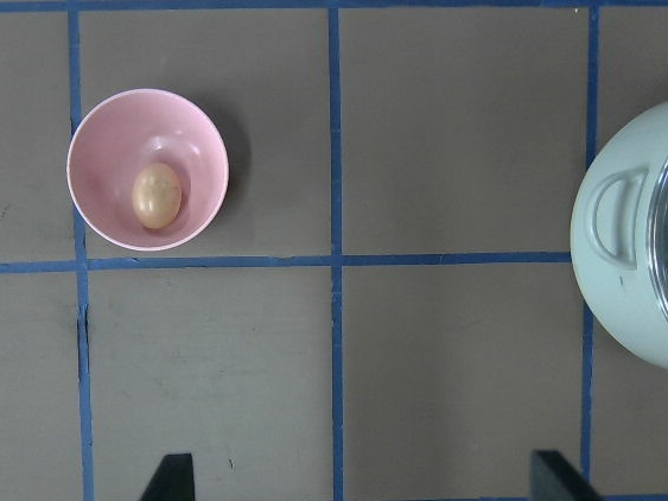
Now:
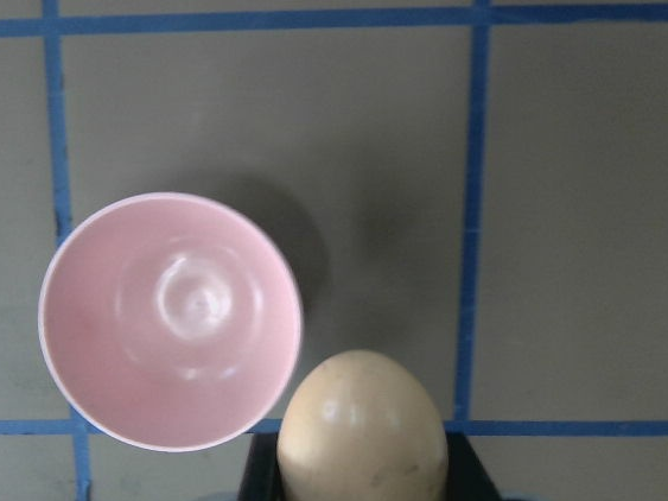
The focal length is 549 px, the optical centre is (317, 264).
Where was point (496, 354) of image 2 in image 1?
[354, 209]
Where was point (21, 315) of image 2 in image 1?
[46, 188]
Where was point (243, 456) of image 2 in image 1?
[194, 283]
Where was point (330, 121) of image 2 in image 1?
[246, 63]
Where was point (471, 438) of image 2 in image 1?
[344, 268]
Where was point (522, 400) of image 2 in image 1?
[372, 240]
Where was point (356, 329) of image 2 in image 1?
[265, 194]
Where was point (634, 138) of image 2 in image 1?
[427, 73]
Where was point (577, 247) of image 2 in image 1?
[399, 140]
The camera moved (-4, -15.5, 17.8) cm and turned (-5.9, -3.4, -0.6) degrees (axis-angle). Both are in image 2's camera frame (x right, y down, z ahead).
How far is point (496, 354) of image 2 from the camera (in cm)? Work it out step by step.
Match in image 1: (354, 209)
Lens distortion: small
Without the rotation = (354, 209) rotated by (5.9, 3.4, 0.6) degrees = (389, 151)
Disparity in y = 151 - 354 = -203 px
Pixels from centre = 151 - 264 = -113 px
Depth = (focal length * move down - pixels from centre * move ahead) / disparity = (549 * (-15.5) - (-113) * 17.8) / (-203) = (-8509.5 - (-2011.4)) / (-203) = -6498.1 / (-203) = 32.0 cm
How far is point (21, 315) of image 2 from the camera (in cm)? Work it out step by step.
Match in image 1: (46, 188)
Lens distortion: small
Without the rotation = (46, 188) rotated by (5.9, 3.4, 0.6) degrees = (82, 130)
Disparity in y = 130 - 315 = -185 px
Pixels from centre = 130 - 264 = -134 px
Depth = (focal length * move down - pixels from centre * move ahead) / disparity = (549 * (-15.5) - (-134) * 17.8) / (-185) = (-8509.5 - (-2385.2)) / (-185) = -6124.3 / (-185) = 33.1 cm
